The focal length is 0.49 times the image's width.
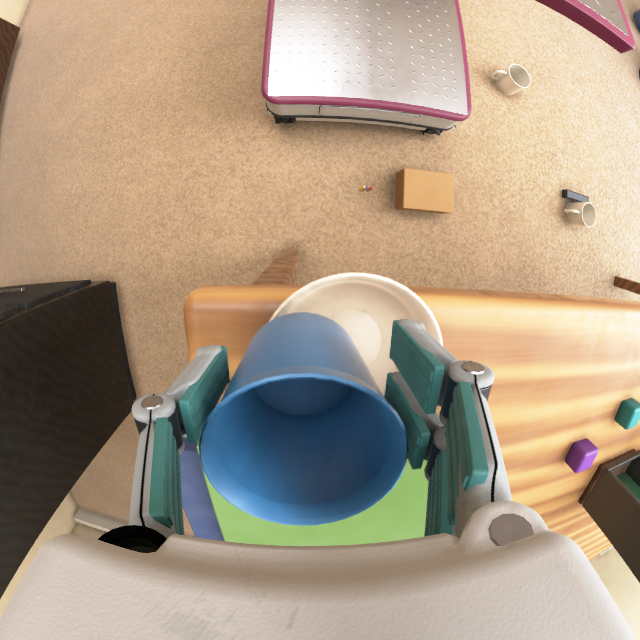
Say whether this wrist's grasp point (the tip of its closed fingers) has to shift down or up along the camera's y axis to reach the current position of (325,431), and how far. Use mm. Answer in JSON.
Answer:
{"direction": "down", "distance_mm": 41}

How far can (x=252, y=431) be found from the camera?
0.523 feet

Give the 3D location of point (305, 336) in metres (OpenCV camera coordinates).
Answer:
(-0.006, 0.007, 0.137)

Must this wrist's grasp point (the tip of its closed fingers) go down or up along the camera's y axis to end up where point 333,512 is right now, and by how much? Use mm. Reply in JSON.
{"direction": "down", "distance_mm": 62}

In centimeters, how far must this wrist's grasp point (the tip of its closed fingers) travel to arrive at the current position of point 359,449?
5.1

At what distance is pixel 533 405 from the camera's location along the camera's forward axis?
0.270 meters

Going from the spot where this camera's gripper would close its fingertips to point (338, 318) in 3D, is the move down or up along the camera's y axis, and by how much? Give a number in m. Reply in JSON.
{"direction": "up", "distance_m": 0.026}

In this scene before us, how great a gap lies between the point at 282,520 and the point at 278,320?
0.337 feet

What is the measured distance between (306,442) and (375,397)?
8.8 centimetres

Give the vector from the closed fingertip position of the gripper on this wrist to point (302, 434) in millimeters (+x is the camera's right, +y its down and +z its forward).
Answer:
(-6, 43, 50)

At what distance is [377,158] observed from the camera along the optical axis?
0.870 m

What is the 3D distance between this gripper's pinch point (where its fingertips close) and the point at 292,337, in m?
0.020

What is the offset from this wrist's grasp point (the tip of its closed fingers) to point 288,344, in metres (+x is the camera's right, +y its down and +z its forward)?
(-0.008, -0.015, 0.000)

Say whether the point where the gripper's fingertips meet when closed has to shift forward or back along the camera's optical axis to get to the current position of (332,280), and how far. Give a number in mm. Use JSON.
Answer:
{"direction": "forward", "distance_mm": 45}

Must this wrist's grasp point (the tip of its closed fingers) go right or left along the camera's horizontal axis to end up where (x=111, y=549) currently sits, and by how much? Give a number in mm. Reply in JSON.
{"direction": "left", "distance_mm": 24}

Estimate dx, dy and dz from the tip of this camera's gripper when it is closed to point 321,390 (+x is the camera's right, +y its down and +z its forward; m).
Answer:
(0.006, 0.019, 0.064)

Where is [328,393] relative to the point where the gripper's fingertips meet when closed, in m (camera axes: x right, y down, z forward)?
(0.010, 0.021, 0.065)

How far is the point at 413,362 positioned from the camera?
0.111 meters

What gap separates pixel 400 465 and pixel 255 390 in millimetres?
106

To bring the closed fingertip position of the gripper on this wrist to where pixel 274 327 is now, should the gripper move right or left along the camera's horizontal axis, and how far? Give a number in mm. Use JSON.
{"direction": "left", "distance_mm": 18}
